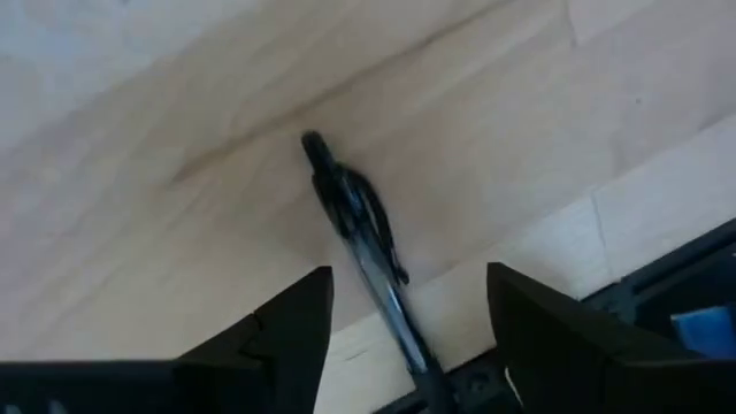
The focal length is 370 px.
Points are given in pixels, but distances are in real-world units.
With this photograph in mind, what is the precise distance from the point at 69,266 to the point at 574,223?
0.16 meters

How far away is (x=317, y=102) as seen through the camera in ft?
0.33

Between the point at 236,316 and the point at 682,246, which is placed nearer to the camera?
the point at 236,316

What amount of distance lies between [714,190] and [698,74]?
48 millimetres

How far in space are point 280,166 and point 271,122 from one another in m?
0.01

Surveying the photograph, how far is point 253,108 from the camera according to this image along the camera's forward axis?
99mm

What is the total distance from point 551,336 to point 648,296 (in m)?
0.11

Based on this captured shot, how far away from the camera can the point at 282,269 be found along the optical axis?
0.12 m

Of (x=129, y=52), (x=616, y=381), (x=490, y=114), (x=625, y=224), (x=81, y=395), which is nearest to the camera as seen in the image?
(x=81, y=395)

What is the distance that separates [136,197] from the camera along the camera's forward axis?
0.336 feet

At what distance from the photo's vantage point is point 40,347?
0.378 feet

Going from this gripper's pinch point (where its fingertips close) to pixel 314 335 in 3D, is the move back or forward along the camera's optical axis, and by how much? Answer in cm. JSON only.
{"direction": "back", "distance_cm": 2.6}

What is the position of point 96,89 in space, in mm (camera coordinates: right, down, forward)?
(-68, -30, 91)

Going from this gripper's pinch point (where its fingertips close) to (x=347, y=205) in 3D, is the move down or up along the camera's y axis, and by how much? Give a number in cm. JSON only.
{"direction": "up", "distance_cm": 2.1}

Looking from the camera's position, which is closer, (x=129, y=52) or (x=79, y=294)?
(x=129, y=52)

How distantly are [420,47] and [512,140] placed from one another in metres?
0.04

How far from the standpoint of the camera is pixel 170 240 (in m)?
0.11

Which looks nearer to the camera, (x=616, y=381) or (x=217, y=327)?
(x=616, y=381)

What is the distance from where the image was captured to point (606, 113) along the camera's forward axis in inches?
4.62

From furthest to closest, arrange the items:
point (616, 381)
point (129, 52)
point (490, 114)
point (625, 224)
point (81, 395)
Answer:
point (625, 224) > point (490, 114) > point (129, 52) > point (616, 381) > point (81, 395)

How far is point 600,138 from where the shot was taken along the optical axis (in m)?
0.12

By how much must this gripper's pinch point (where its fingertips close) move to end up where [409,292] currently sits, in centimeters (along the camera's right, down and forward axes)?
(0.3, 0.9, 2.1)

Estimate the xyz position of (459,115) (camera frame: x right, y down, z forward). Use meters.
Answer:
(0.026, -0.028, 0.109)

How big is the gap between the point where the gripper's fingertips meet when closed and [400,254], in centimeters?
1.5

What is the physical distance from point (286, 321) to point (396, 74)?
0.07 metres

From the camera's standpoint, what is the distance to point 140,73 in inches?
3.58

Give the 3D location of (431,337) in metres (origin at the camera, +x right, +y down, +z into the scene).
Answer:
(0.023, 0.047, 0.140)
